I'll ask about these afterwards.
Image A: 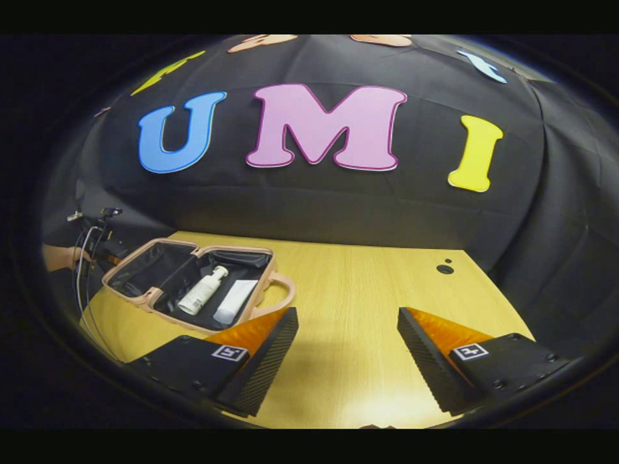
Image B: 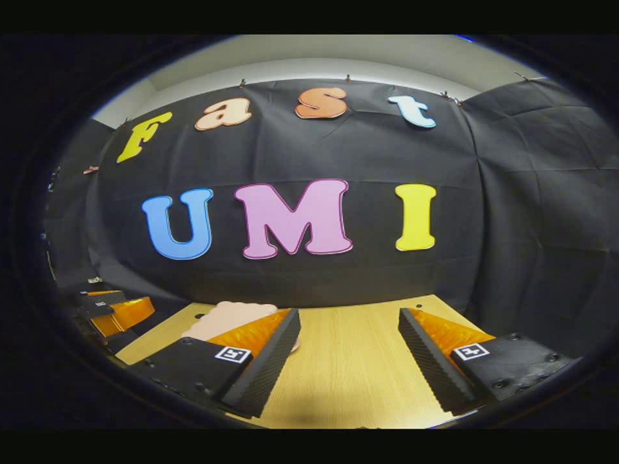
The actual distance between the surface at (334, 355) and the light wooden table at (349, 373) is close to 3.7 inches.
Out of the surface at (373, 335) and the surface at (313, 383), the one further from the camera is the surface at (373, 335).
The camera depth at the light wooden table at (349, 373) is 13.6 inches.
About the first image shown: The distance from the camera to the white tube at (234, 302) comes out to 14.6 inches.
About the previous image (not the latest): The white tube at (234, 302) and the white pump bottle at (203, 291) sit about 3.4 inches from each other.
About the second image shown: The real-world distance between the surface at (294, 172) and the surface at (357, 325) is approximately 23.7 inches.
